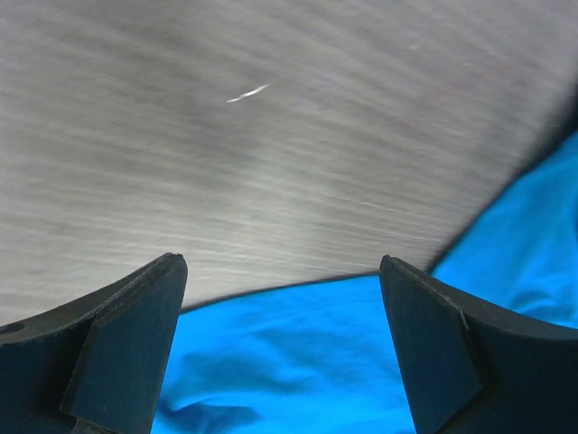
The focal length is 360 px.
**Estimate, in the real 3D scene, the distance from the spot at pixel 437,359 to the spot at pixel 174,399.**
My estimate is 19.8 cm.

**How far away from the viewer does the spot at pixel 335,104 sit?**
Approximately 21.6 cm.

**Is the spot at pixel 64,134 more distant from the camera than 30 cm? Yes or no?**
No.

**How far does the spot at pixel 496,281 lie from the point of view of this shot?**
31.4 cm or so.

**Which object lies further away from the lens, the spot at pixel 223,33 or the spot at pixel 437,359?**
The spot at pixel 223,33, by depth.

